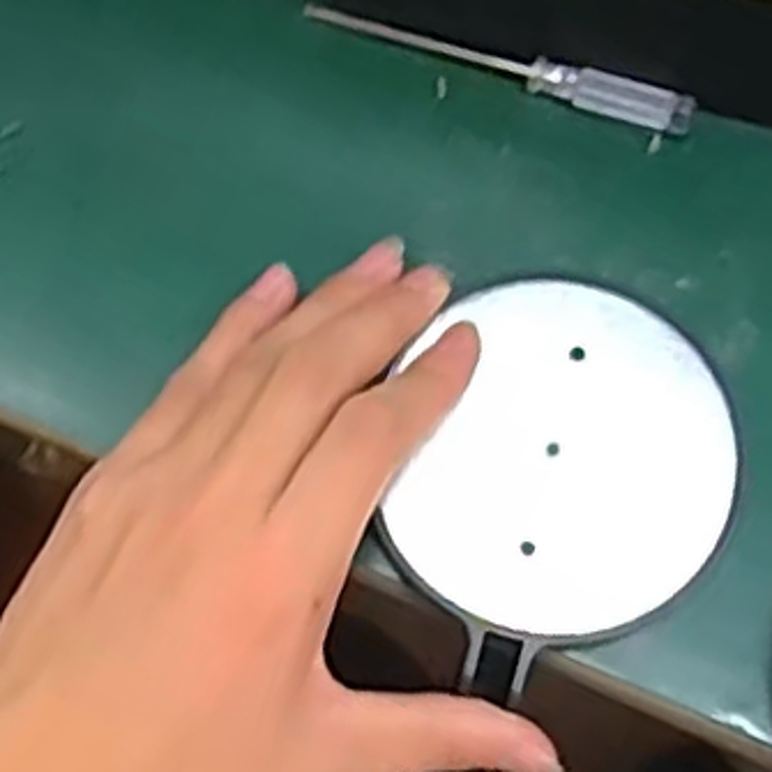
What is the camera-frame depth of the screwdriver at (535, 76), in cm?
37.7
